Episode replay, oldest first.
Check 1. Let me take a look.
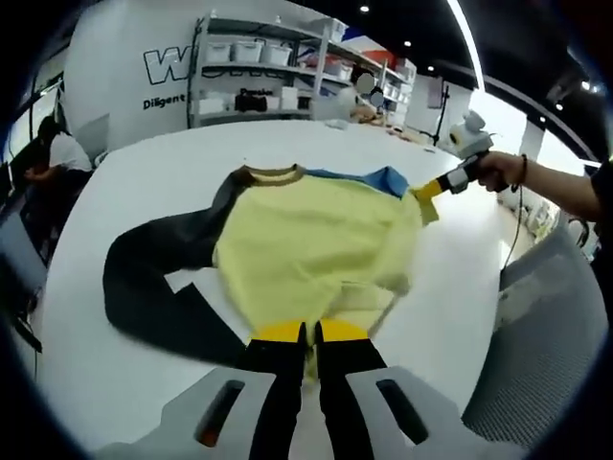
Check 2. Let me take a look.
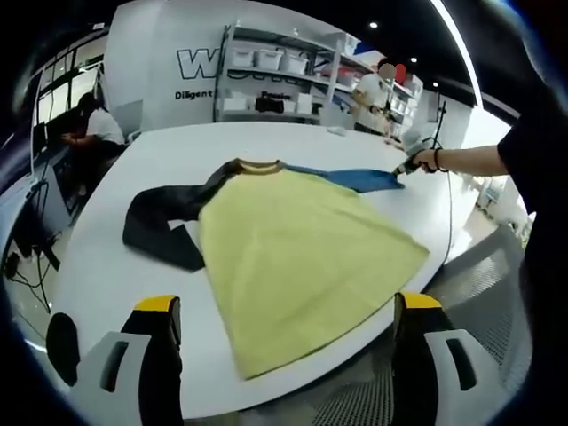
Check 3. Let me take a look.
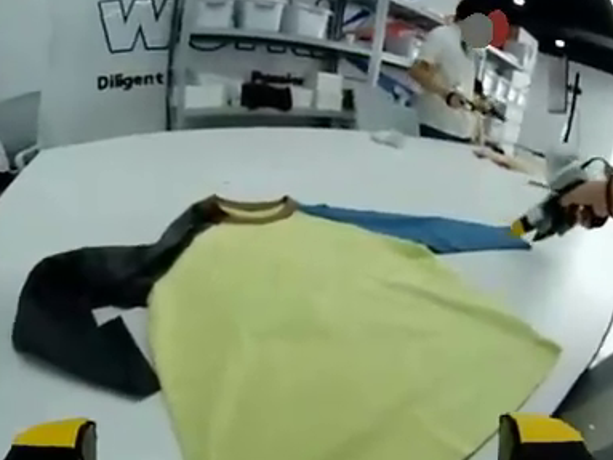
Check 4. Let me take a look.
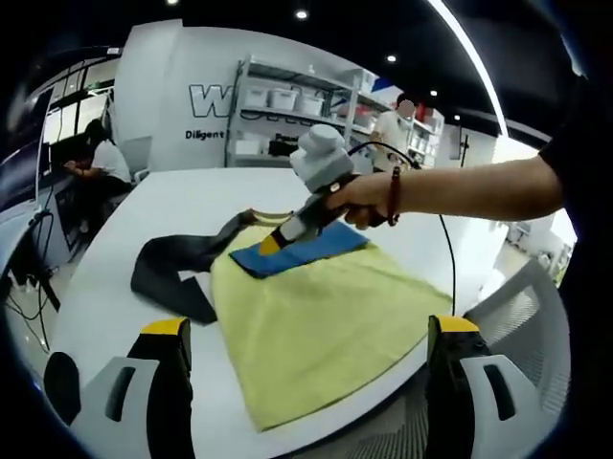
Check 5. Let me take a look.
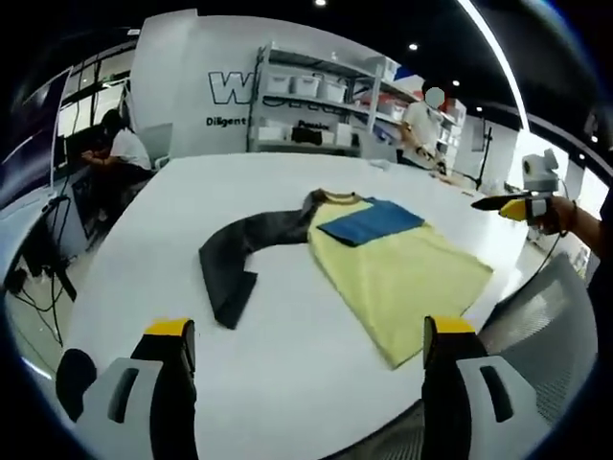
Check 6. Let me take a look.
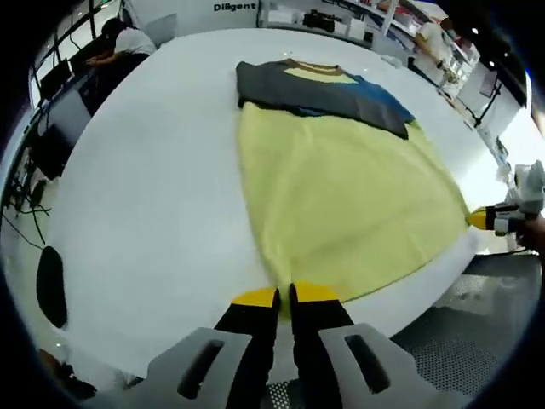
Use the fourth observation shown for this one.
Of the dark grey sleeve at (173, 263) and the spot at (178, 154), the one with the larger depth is the spot at (178, 154).
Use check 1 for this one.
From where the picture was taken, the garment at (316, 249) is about 23.5 centimetres away.
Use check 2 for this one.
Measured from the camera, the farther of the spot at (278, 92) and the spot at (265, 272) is the spot at (278, 92).
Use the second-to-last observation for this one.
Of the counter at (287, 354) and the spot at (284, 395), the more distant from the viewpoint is the counter at (287, 354).
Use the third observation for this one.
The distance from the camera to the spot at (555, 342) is 30.3 centimetres.
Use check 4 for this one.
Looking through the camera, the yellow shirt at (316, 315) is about 25.3 centimetres away.
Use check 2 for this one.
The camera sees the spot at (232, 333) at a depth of 15.8 centimetres.
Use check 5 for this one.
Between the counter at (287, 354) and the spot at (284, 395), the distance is 4.4 centimetres.
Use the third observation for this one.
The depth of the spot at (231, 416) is 19.8 centimetres.
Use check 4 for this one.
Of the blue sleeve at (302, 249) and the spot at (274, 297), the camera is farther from the blue sleeve at (302, 249).
